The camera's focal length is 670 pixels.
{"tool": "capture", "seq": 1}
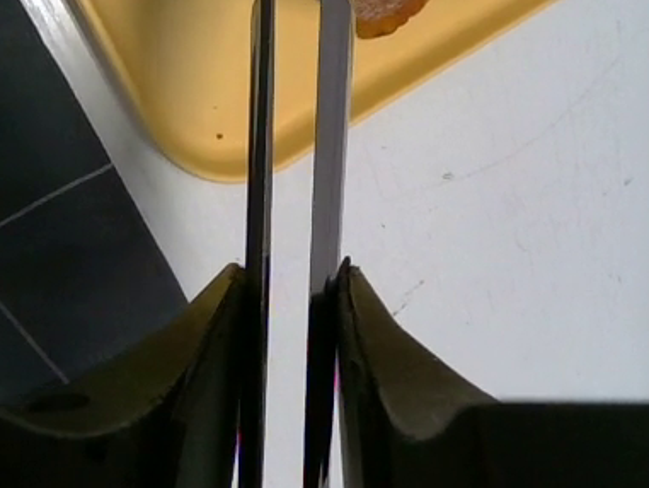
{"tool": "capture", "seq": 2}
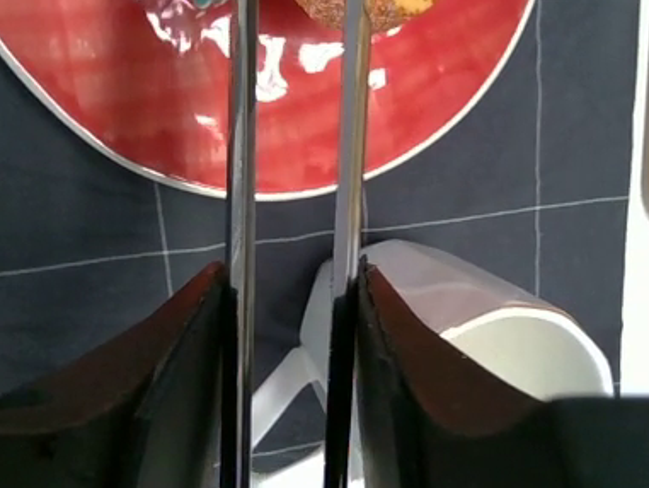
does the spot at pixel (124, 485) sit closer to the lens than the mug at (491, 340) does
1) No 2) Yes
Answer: 2
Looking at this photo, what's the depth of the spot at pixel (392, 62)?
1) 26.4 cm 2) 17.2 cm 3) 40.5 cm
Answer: 1
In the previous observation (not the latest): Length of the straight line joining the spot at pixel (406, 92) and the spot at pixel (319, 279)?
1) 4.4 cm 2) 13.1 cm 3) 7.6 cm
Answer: 2
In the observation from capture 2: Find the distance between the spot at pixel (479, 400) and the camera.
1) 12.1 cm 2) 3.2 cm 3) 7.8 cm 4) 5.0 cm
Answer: 3
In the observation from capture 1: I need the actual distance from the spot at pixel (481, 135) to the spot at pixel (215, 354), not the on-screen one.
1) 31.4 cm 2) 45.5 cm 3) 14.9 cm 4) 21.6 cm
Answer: 4
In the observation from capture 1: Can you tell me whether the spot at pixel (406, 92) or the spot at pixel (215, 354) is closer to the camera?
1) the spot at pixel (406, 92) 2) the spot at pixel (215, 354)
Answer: 2
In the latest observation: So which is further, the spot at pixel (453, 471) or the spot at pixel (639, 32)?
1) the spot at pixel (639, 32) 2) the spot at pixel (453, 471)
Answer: 1
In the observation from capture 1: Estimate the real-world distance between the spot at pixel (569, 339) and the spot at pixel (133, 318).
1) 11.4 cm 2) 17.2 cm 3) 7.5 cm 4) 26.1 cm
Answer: 4
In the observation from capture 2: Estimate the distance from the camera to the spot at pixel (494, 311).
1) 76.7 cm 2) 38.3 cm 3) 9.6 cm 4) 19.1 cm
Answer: 4
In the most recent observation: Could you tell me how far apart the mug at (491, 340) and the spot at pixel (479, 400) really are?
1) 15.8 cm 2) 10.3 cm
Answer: 1
